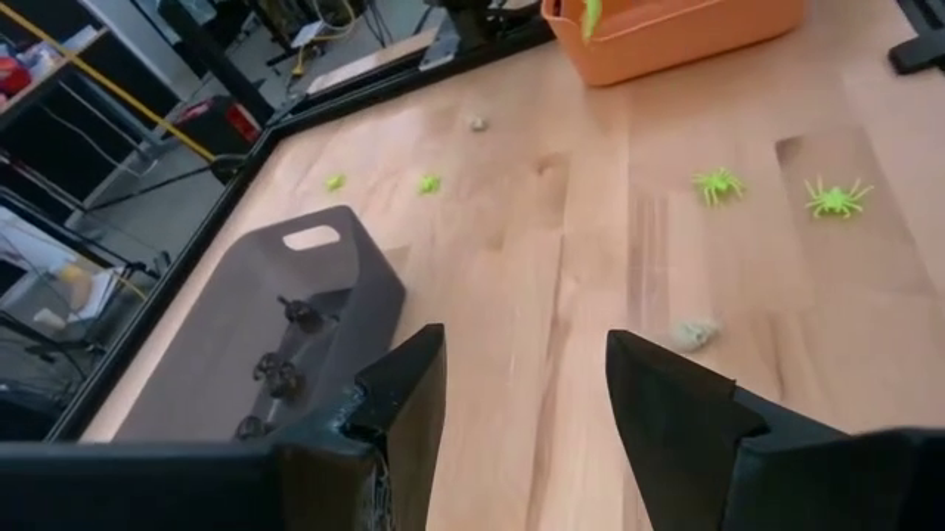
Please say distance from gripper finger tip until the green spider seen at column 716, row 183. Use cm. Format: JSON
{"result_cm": 26.0}
